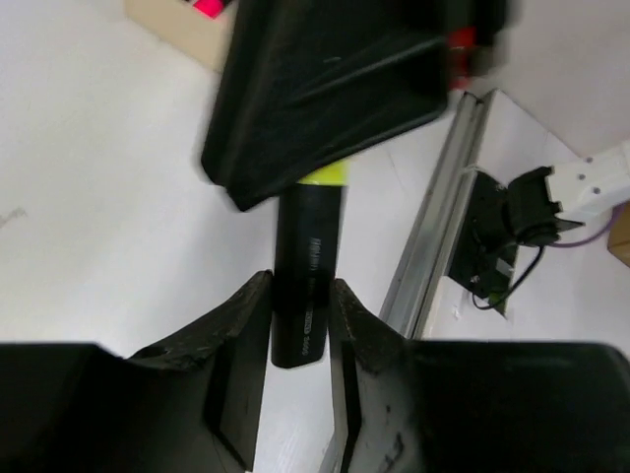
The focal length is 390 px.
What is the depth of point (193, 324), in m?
0.094
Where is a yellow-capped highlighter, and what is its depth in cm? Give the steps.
Position in the image: (306, 267)
Edge pixels: (290, 368), (314, 176)
Size in the image = √((314 - 290)² + (368 - 176)²) = 193 px
True size ≈ 7.3 cm
Distance from the camera = focal length × true size / size in the image = 390 × 7.3 / 193 = 14.8 cm
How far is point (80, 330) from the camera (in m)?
0.350
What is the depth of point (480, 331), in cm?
53.2
